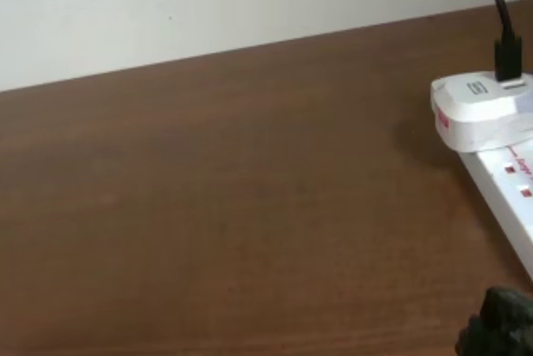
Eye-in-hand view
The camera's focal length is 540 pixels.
Quick one: lateral offset from the jaws to the white adapter at (490, 113)? Use millimeters. Number only. Use signs: + is right. +164
Along the gripper's pointing direction, would the white adapter at (490, 113) lie beyond a 400 mm advance? Return a boolean. False
